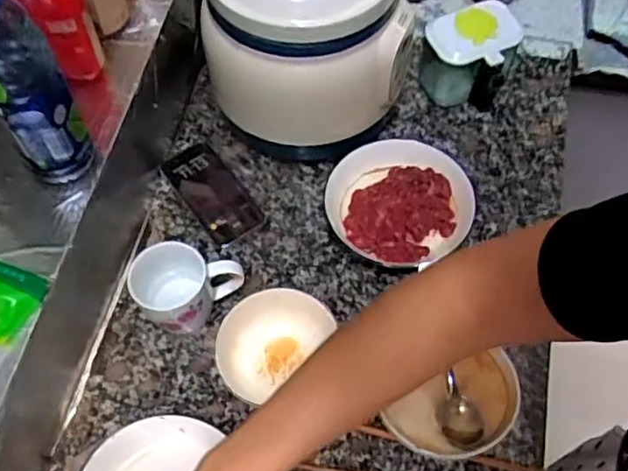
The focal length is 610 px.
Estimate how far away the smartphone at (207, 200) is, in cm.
75.0
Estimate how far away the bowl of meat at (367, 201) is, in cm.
72.8
